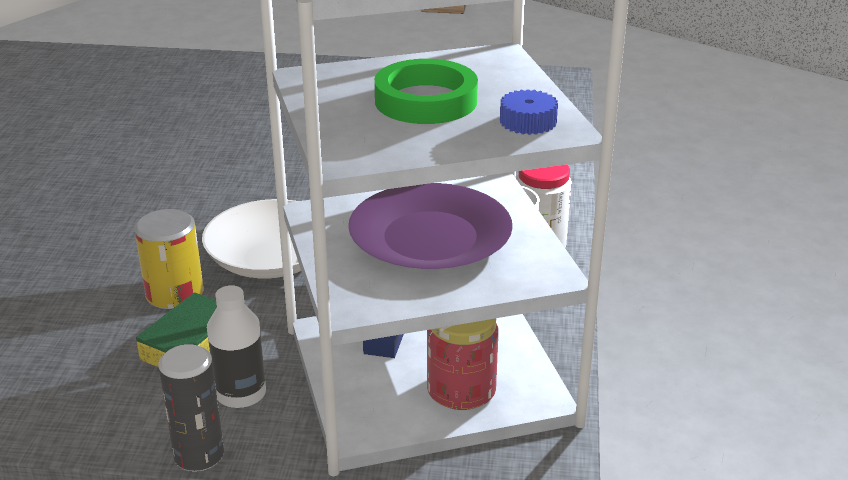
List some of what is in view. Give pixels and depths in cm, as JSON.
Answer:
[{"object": "can", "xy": [191, 407], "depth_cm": 111.4}, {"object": "bottle", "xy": [236, 350], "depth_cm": 120.8}]

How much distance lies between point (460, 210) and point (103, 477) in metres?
0.480

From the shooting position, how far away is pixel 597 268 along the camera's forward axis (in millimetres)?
1108

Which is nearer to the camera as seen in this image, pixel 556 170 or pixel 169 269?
pixel 169 269

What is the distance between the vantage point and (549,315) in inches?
55.05

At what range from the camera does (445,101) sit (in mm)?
1062

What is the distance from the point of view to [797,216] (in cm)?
300.6

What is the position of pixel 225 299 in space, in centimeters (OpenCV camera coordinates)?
(-21.4, 6.4, 119.1)

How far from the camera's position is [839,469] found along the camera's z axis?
7.190 feet

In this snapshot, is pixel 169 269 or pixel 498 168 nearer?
pixel 498 168

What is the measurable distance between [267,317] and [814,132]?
251.1 centimetres

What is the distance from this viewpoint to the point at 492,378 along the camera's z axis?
3.978 ft

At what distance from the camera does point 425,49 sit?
3.987m

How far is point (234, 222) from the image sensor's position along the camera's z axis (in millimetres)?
1541

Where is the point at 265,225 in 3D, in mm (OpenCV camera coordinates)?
(-223, -20, 1555)

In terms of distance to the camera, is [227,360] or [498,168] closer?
[498,168]

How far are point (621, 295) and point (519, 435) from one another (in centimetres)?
153.3

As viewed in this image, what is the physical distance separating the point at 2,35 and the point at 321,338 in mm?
3481
